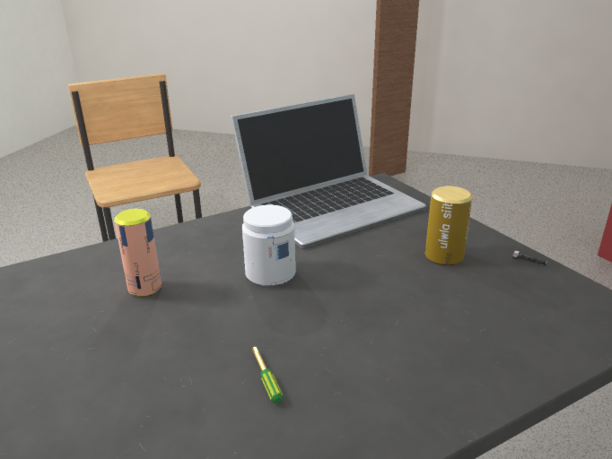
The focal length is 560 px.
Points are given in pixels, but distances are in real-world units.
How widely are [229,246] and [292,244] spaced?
18.0cm

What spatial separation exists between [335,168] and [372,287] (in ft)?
1.38

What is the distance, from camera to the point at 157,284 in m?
0.88

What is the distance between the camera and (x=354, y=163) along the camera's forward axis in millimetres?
1275

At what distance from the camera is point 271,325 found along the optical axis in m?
0.81

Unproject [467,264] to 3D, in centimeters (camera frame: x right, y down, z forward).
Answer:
(27.6, 6.0, 95.8)

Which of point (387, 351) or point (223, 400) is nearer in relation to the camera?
point (223, 400)

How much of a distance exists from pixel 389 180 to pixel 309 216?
28.0 centimetres

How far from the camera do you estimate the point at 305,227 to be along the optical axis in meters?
1.06

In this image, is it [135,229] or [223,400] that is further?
[135,229]

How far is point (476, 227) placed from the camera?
42.60 inches

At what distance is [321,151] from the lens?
122.8cm

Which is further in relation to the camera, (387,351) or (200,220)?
(200,220)

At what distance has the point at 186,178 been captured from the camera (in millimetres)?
2457

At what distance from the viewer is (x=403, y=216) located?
1119mm

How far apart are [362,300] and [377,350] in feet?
0.39

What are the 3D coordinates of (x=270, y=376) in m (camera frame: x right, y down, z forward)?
(-0.044, 0.184, 0.696)

